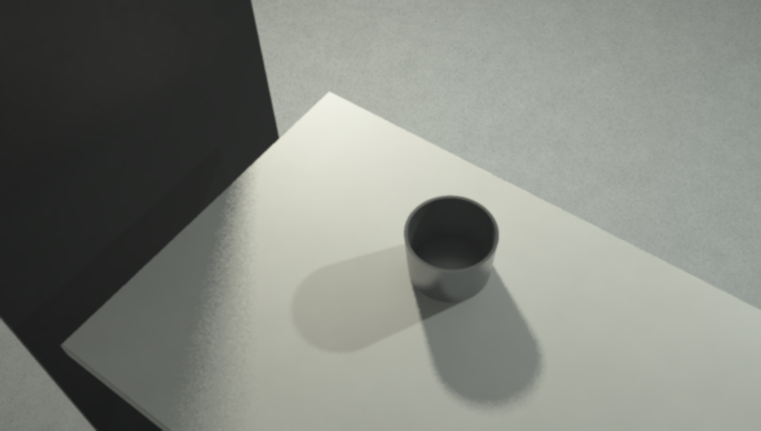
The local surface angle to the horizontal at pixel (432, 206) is 86°.
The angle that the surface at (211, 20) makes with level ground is 90°.
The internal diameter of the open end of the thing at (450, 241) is 5 inches.
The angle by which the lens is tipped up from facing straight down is 37°.
